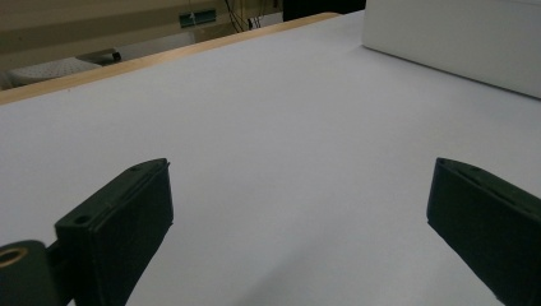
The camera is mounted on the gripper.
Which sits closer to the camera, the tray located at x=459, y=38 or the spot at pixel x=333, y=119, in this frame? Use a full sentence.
For the tray located at x=459, y=38 versus the spot at pixel x=333, y=119, closer to the camera is the spot at pixel x=333, y=119.
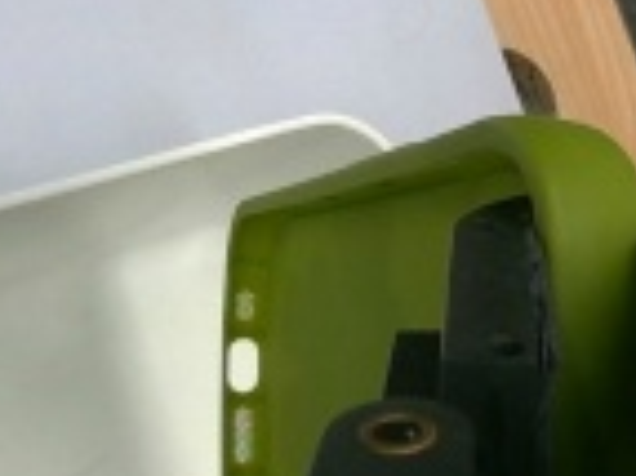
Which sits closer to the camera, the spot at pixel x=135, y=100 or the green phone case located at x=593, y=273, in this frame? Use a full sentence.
For the spot at pixel x=135, y=100 versus the green phone case located at x=593, y=273, closer to the camera is the green phone case located at x=593, y=273.
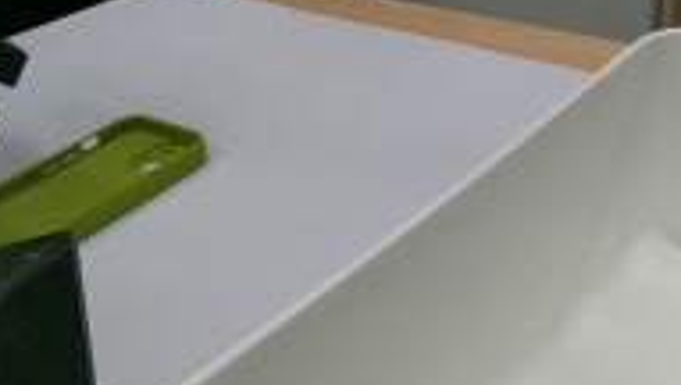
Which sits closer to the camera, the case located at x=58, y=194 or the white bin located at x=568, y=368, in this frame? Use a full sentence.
For the case located at x=58, y=194 versus the white bin located at x=568, y=368, closer to the camera is the white bin.
